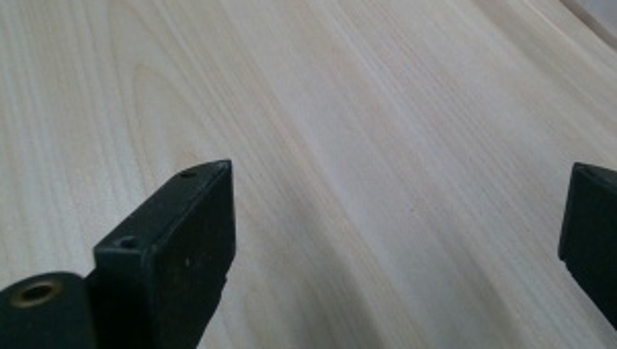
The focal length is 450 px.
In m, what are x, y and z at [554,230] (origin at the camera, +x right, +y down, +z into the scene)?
(0.074, 0.017, 0.128)

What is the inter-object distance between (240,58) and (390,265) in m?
0.093

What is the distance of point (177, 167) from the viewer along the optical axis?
151 millimetres

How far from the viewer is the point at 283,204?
0.141 metres

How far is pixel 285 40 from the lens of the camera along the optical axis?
0.169 m

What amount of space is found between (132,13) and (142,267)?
0.150 metres

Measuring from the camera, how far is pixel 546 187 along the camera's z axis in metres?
0.133

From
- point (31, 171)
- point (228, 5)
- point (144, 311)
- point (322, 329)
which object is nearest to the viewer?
point (144, 311)

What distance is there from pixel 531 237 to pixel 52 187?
15.1 cm

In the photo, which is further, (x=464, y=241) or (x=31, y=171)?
(x=31, y=171)

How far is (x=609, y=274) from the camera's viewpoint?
0.076 m

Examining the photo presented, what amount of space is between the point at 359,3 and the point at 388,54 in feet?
0.094

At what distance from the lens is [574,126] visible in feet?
0.464

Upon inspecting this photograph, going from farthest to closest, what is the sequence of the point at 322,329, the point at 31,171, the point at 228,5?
the point at 228,5 > the point at 31,171 > the point at 322,329

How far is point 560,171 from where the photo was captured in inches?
5.33

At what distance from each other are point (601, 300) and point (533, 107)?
0.280 ft

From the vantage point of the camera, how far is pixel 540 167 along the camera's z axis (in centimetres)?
13.7

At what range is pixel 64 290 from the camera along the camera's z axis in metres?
0.065

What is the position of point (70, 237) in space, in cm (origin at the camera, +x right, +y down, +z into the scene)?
(-7.2, 1.9, 14.4)

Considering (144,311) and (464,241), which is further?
(464,241)

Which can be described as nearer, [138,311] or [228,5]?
[138,311]

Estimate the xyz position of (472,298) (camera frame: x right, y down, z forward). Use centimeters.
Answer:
(4.6, 3.5, 12.2)

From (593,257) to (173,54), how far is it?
0.152 meters
